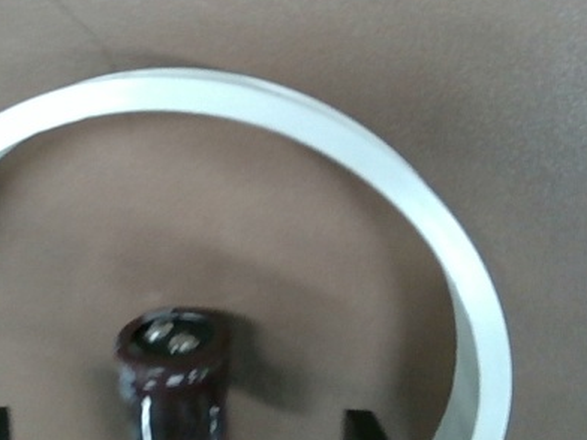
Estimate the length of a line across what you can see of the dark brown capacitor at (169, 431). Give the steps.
True size: about 2.4 cm
Edges: (134, 433), (227, 428)
Size in pixels = sqrt((227 - 134)^2 + (433 - 428)^2) = 93 px
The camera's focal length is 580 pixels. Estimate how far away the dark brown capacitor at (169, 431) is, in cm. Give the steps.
Depth = focal length * true size / size in pixels = 580 * 2.4 / 93 = 15.0 cm
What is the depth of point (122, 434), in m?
0.180
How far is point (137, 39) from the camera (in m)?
0.138
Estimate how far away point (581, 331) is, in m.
0.150
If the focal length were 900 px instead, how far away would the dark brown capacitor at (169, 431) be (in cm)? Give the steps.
Depth = focal length * true size / size in pixels = 900 * 2.4 / 93 = 23.2 cm
